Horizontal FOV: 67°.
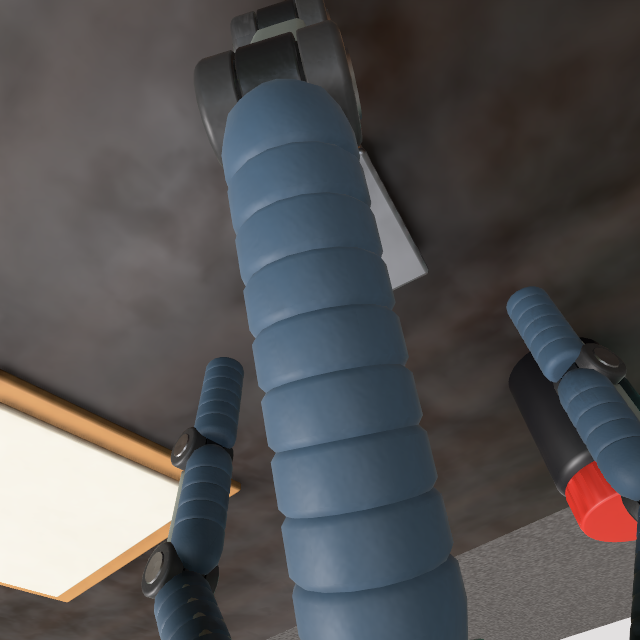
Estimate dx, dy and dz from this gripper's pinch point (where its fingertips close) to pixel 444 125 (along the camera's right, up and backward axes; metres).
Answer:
(0.034, 0.050, 0.000)

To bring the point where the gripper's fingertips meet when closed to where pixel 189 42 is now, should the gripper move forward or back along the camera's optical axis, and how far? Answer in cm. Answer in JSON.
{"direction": "back", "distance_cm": 2.1}

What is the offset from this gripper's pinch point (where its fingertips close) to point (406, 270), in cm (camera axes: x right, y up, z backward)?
(2.4, 0.0, -2.1)

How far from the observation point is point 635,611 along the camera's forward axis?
10.0 centimetres

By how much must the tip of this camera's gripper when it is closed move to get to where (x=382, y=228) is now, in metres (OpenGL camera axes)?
(0.012, 0.014, -0.008)

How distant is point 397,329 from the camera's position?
1.89 inches

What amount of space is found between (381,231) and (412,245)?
14mm

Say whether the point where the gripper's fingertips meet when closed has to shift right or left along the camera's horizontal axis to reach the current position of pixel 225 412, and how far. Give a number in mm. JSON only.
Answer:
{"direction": "left", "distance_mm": 46}

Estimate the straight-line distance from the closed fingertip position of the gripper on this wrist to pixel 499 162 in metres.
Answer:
0.071

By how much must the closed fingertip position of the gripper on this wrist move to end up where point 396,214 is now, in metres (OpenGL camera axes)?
(0.017, 0.019, -0.005)

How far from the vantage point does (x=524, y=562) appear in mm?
2133

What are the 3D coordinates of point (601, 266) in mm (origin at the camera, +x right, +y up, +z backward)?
(127, 24, -218)

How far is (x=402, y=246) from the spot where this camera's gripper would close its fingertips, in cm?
2.6

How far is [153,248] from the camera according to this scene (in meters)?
0.200

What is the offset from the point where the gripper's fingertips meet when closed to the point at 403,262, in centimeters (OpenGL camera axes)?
(2.2, 0.3, -1.8)

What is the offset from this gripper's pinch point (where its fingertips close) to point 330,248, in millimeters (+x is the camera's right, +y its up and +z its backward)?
(-10, -13, 128)

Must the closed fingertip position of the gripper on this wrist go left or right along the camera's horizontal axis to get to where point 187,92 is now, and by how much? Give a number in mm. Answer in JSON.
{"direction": "left", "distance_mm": 56}

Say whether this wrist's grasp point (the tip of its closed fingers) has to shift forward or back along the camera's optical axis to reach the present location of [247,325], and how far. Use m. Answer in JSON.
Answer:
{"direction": "forward", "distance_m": 0.054}

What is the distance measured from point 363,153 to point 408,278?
5.6 cm
